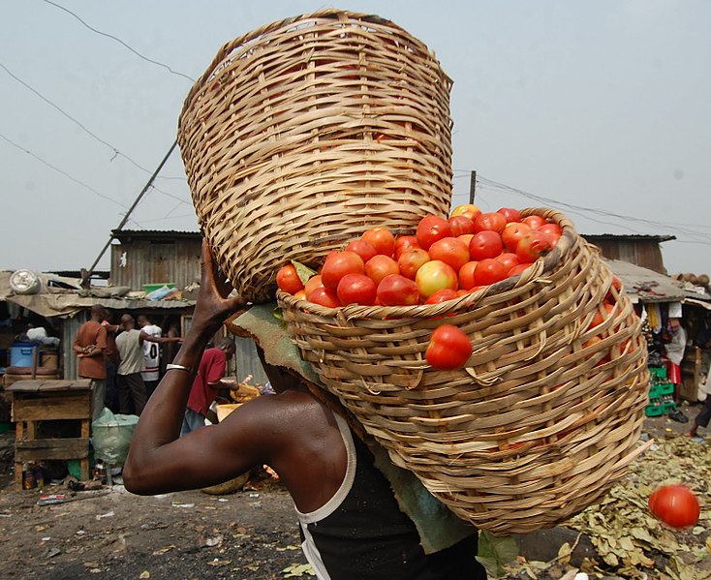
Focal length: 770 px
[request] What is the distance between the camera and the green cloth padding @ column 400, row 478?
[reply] Roughly 1144 mm
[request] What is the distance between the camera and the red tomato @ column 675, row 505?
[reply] Roughly 1183 mm
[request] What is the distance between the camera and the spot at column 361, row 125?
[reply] Roughly 1200 mm
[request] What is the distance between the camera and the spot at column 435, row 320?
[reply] Roughly 959 mm
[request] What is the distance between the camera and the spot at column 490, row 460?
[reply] Roughly 981 mm
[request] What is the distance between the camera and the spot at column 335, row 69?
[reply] Roughly 1197 mm
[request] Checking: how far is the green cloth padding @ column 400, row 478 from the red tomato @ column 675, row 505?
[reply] Roughly 432 mm
